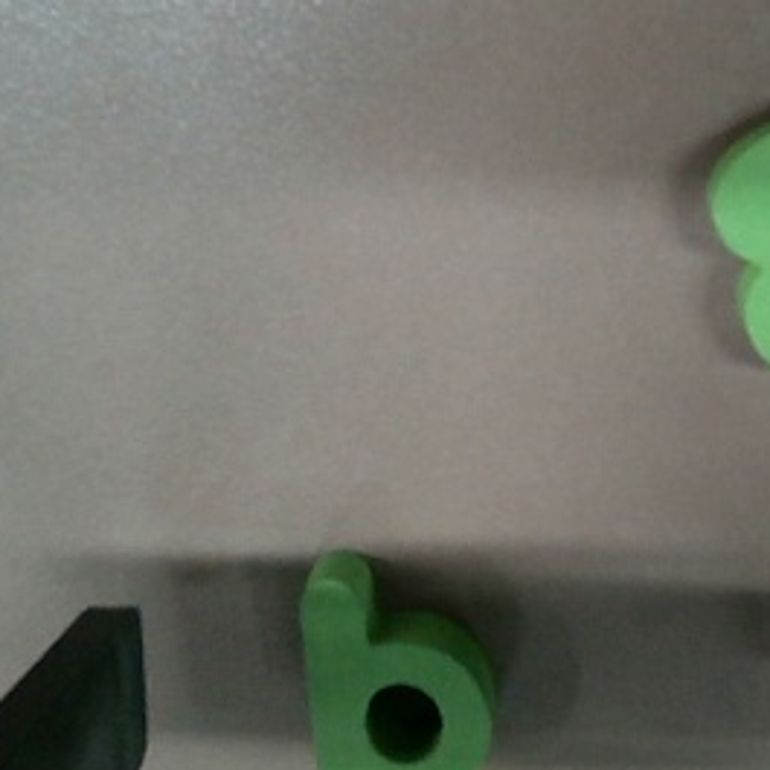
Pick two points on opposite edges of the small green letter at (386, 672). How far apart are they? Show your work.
Actual size ≈ 2.4 cm
Opposite edges: (309, 680), (489, 663)
Size in pixels = √((489 - 309)² + (680 - 663)²) = 181 px
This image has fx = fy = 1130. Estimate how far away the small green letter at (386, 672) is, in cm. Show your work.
Distance from the camera = focal length × actual size / size in pixels = 1130 × 2.4 / 181 = 15.0 cm
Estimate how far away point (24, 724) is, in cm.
11.9
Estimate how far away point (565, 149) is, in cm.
13.8
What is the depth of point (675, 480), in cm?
14.7
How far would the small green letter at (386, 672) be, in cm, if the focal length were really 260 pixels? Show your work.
Distance from the camera = focal length × actual size / size in pixels = 260 × 2.4 / 181 = 3.4 cm
